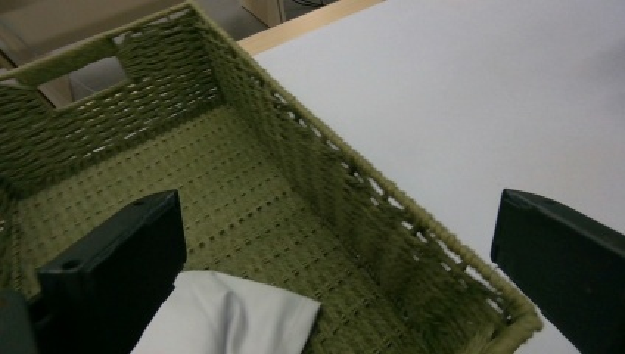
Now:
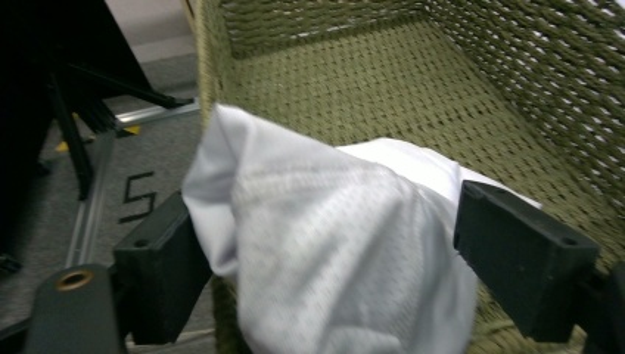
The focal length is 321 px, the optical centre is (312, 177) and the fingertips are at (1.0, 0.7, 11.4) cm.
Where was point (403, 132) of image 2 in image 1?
[195, 249]
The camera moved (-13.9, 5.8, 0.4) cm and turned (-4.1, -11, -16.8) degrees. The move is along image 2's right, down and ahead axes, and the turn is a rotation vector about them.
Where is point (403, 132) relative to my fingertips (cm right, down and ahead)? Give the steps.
Match in image 1: (195, 249)
Lens distortion: small
Without the rotation = (195, 249) rotated by (4.1, 11, 16.8) degrees = (250, 197)
Shift in x = 250 - 403 = -153 px
Pixels from centre = 250 - 312 = -62 px
Depth = (focal length * move right - pixels from centre * move ahead) / shift = (321 * (-13.9) - (-62) * 0.4) / (-153) = (-4461.9 - (-24.8)) / (-153) = -4437.1 / (-153) = 29.0 cm
Right of the camera = (x - centre x) * depth / focal length = (403 - 312) * 29.0 / 321 = 8.2 cm
Down from the camera = (y - centre y) * depth / focal length = (132 - 177) * 29.0 / 321 = -4.1 cm
From the fingertips = (right, down, depth) - fingertips = (8.2, -4.1, 29.0) - (1.0, 0.7, 11.4) = (7.2, -4.8, 17.6) cm
Between the fingers? no
